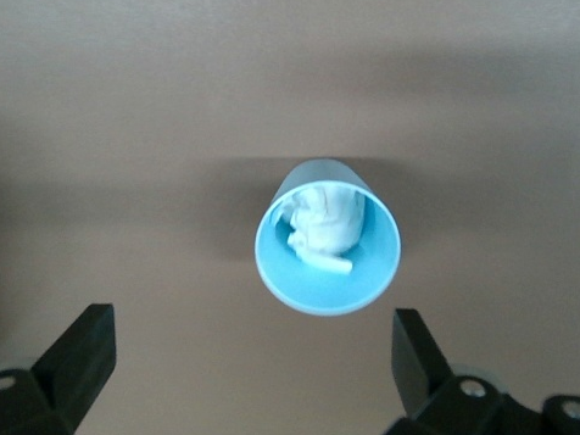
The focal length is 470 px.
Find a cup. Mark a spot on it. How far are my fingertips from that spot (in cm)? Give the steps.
Where the fingertips would meet: pixel (254, 333), depth: about 16.4 cm
Cup: pixel (313, 290), depth: about 27.5 cm
Forward = object depth - fingertip depth = 27.5 - 16.4 = 11.1 cm
Right of the fingertips: about 2.8 cm
Down from the fingertips: about 1.7 cm
Total distance = sqrt(forward^2 + right^2 + down^2) = sqrt(11.1^2 + 2.8^2 + 1.7^2) = 11.6 cm
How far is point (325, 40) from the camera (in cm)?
30.3
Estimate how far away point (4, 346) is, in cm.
37.2
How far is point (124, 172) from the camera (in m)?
0.331
